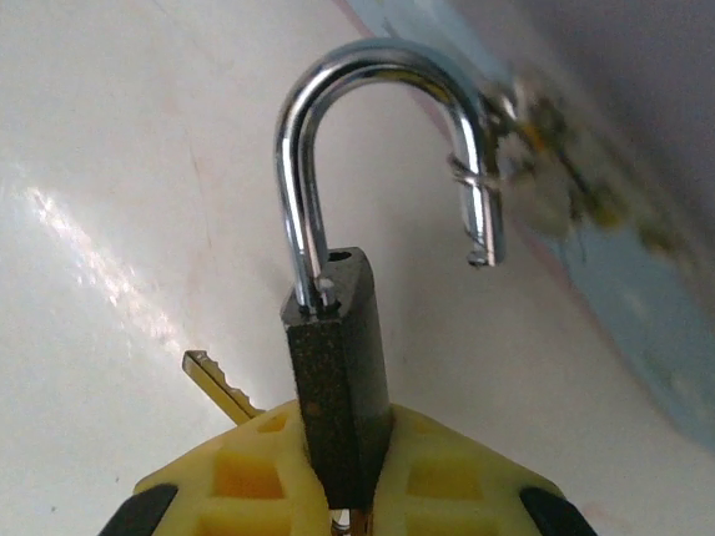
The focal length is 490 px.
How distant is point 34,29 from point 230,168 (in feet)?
0.172

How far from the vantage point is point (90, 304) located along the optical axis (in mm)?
113

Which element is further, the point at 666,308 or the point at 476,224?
the point at 666,308

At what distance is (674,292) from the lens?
10.7 centimetres

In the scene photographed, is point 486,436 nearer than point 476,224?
No

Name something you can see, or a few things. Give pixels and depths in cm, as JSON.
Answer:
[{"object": "padlock", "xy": [335, 370], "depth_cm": 6.7}, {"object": "silver shackle", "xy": [376, 62], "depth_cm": 6.3}, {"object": "key", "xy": [222, 388], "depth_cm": 11.5}]

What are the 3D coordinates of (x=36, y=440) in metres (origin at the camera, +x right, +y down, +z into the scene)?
(-0.080, 0.043, 0.120)

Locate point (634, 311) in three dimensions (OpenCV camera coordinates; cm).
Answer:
(6.0, 0.9, 10.8)

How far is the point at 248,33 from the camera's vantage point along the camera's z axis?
0.330ft

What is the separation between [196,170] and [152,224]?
0.64 inches

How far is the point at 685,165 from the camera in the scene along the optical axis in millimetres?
102

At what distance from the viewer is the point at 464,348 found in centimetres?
11.1

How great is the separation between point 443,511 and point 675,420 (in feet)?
0.261

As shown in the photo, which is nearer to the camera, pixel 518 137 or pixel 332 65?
pixel 332 65

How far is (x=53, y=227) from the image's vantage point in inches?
4.32

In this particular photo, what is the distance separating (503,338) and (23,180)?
11.5cm

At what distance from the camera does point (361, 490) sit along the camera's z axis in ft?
0.221

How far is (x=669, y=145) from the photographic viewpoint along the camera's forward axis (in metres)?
0.101
